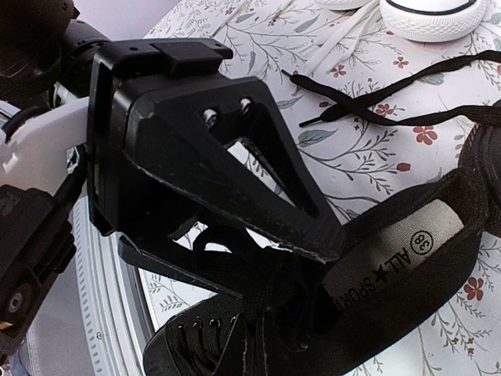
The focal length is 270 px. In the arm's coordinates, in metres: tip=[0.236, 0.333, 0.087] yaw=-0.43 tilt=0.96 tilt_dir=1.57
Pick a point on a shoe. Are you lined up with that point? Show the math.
Shoe: at (416, 19)
Spot straight below the gripper: (319, 307)
Gap right in the image ≈ 0.115 m
Gap up in the image ≈ 0.171 m
Image right, in the arm's axes = (cos(yaw), sin(yaw)) = (cos(-0.43), sin(-0.43)) = (0.909, -0.417)
Image up, in the arm's axes = (-sin(yaw), cos(yaw)) = (0.417, 0.909)
Move = gap right * image right + gap up * image up = 0.115 * (0.909, -0.417) + 0.171 * (0.417, 0.909) = (0.176, 0.107) m
New position = tip + move = (0.236, 0.333) + (0.176, 0.107) = (0.412, 0.440) m
Distance to move = sqrt(0.176^2 + 0.107^2) = 0.206 m
Lined up (within 0.02 m)? 0.206 >= 0.02, so no
